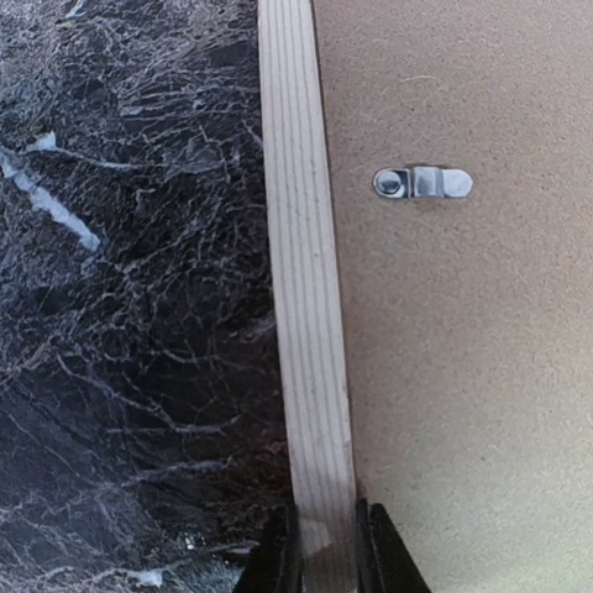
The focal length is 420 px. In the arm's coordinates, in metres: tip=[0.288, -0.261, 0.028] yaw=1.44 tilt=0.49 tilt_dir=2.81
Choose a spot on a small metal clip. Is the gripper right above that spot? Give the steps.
Small metal clip: at (420, 182)
Going straight down, the gripper lands at: (326, 507)
Error right in the picture ≈ 0.026 m
Error up in the picture ≈ 0.082 m
Picture right, in the arm's axes = (cos(yaw), sin(yaw)) = (cos(1.44), sin(1.44)) = (0.130, 0.991)
Picture up, in the arm's axes = (-sin(yaw), cos(yaw)) = (-0.991, 0.130)
Move = error right * picture right + error up * picture up = 0.026 * (0.130, 0.991) + 0.082 * (-0.991, 0.130) = (-0.078, 0.036) m
New position = tip + move = (0.288, -0.261) + (-0.078, 0.036) = (0.210, -0.225) m
Length of the move = sqrt((-0.078)^2 + 0.036^2) = 0.086 m
Lined up (within 0.02 m)? 0.086 >= 0.02, so no
